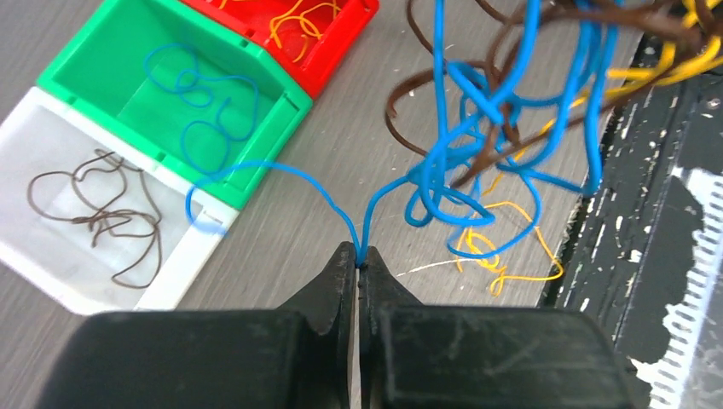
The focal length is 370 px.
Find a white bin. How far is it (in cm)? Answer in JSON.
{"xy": [51, 138], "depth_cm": 30.8}
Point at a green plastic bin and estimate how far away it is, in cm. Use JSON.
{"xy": [94, 77], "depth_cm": 31.9}
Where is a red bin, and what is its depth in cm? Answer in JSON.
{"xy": [285, 17], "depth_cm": 37.7}
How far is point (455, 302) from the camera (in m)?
0.34
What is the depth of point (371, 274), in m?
0.11
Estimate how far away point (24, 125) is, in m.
0.29
